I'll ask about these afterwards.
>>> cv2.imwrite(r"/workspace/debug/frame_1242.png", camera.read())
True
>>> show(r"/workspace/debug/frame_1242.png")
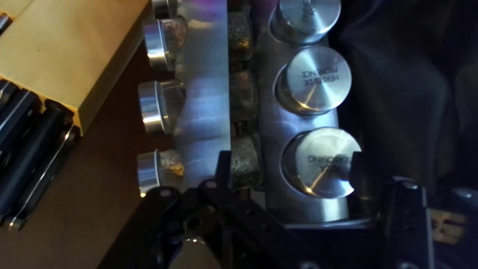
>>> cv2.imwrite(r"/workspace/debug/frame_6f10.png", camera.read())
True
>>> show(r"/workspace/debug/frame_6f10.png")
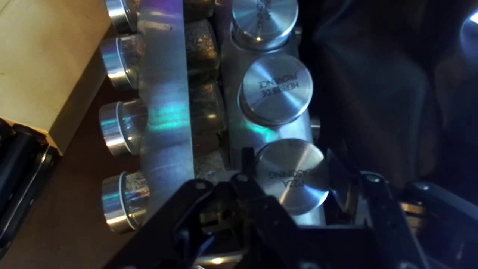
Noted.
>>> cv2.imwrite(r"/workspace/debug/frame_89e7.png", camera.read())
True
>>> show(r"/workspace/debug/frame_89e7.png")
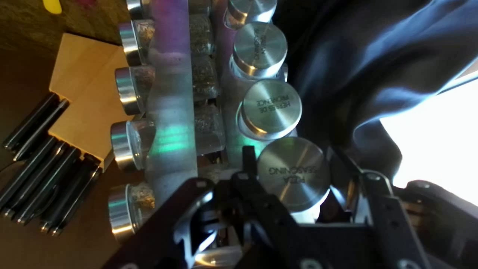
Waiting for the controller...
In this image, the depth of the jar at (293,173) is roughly 15 cm.
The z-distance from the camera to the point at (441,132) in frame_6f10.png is 25 cm.
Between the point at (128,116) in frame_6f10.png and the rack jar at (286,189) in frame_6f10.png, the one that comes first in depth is the rack jar at (286,189) in frame_6f10.png.
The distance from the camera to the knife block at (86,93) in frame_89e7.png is 45 cm.
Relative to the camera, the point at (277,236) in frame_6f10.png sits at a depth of 8 cm.
